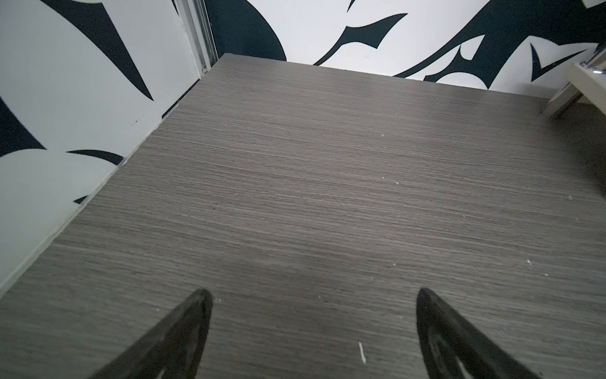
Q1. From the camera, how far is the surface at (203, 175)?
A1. Estimated at 217 mm.

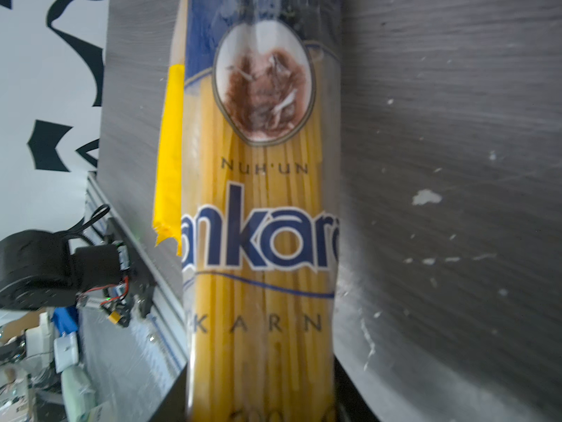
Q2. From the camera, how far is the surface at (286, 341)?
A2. Estimated at 62 mm.

